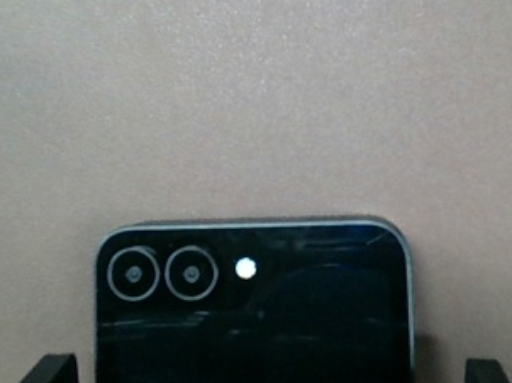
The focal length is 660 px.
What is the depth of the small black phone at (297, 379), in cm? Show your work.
Actual size ≈ 7.1 cm
Opposite edges: (95, 379), (412, 379)
Apparent size = 412 - 95 = 317 px
Distance = focal length · actual size / apparent size = 660 · 7.1 / 317 = 14.8 cm
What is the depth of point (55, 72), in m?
0.17
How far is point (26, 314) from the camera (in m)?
0.16
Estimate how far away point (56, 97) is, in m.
0.17
